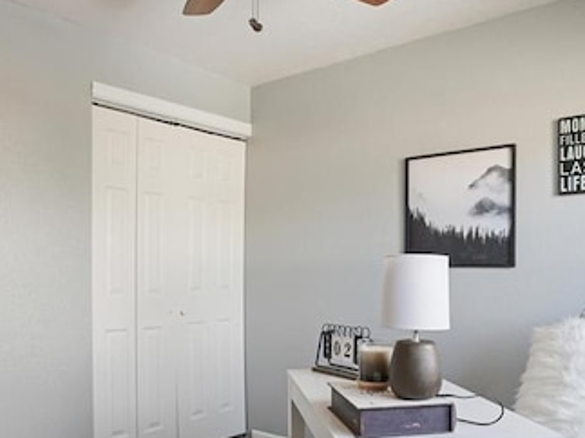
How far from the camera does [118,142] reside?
3260 millimetres

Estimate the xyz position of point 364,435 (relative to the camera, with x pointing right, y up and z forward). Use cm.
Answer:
(17, -50, 129)

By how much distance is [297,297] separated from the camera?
3.65 m

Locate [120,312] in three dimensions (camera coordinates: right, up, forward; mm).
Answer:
(-952, -523, 3195)

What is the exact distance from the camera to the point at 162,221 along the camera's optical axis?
345cm

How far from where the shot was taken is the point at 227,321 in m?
3.79

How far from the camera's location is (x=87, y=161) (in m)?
3.06

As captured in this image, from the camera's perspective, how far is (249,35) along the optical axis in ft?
10.5

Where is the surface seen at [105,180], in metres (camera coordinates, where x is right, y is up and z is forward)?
(-1.00, 0.20, 3.18)

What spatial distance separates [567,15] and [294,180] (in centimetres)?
173

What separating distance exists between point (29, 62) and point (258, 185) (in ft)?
5.10

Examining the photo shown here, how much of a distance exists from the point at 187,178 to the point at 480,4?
6.14ft

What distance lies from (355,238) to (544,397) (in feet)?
5.72

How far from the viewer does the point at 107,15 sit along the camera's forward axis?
2976mm

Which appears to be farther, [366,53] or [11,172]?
[366,53]

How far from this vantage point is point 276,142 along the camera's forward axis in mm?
3876

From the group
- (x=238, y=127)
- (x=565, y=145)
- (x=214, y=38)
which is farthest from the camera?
(x=238, y=127)

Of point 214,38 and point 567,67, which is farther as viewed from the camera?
point 214,38

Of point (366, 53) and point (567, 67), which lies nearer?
point (567, 67)

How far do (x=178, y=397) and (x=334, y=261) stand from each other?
4.11 feet

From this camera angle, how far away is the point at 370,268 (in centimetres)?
335

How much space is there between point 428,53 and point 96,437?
8.88 feet

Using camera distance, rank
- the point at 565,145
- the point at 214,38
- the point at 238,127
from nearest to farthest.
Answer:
1. the point at 565,145
2. the point at 214,38
3. the point at 238,127
